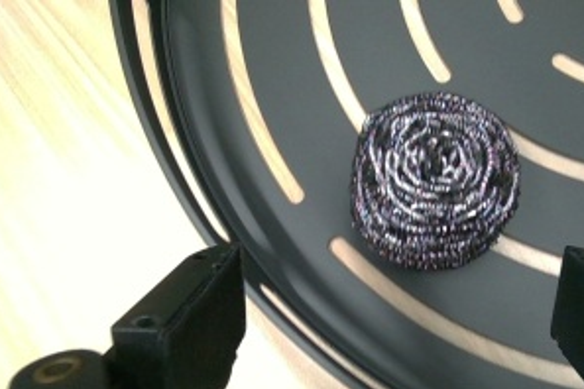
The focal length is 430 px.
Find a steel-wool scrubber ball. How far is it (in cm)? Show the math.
Position in the image: (435, 189)
Endpoints: (434, 93), (434, 268)
Span in pixels = 268 - 93 = 175 px
Real span ≈ 5.8 cm
Depth = focal length × real span / span in pixels = 430 × 5.8 / 175 = 14.3 cm
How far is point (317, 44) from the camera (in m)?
0.185
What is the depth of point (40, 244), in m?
0.186
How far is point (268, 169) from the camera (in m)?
0.179
